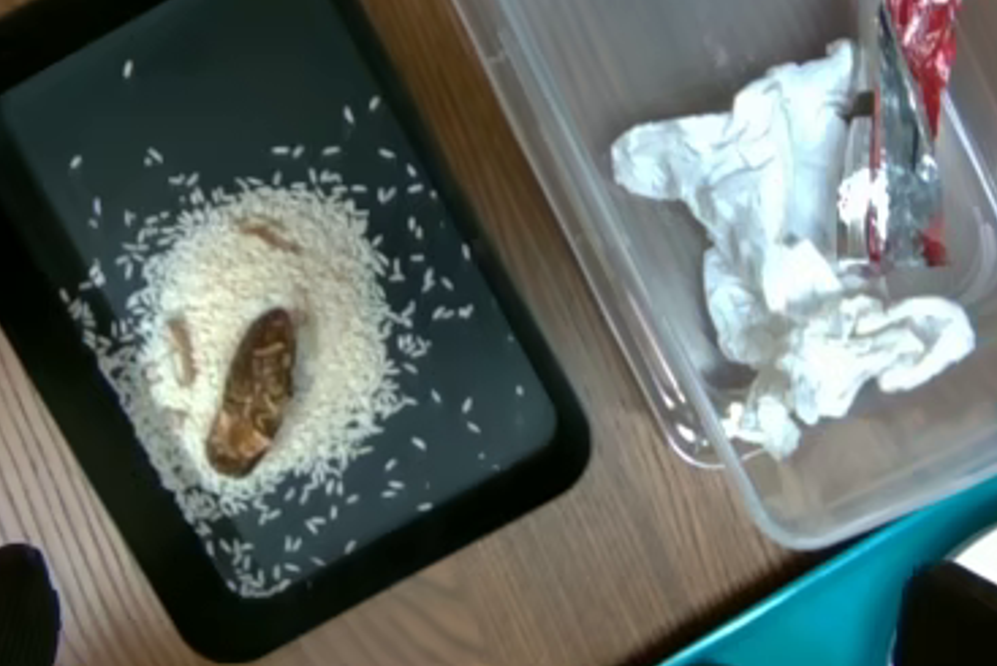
Should the TCP slide left or right to align with the white napkin near column 745, row 161?
right
How far is the black tray near column 196, row 55 in front of your fingers, counting only the direction they point?
approximately 12.2 inches
what depth is the white napkin near column 745, row 161 at
approximately 13.1 inches
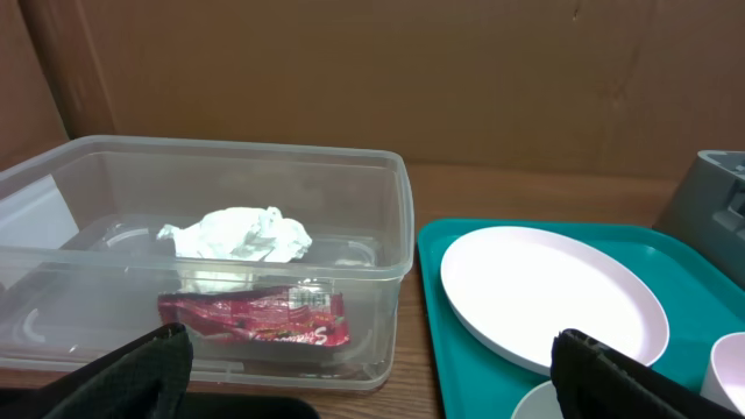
Should the TCP slide left or right to align with the teal tray near column 484, row 384?
right
How far is the white bowl near column 723, row 389 in front of your fingers, counting only the direction they point?
approximately 3.2 inches
what depth is the teal tray near column 484, row 384 at
approximately 10.6 inches
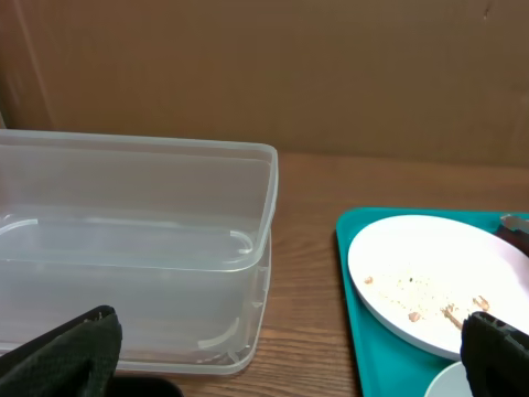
Should the TCP slide left or right to align with the teal tray near column 398, row 368?
right
How far is the plate near column 430, row 264 in front of your fingers, counting only the direction they point?
approximately 9.0 inches
what depth is the teal tray near column 398, row 368 at
approximately 10.5 inches
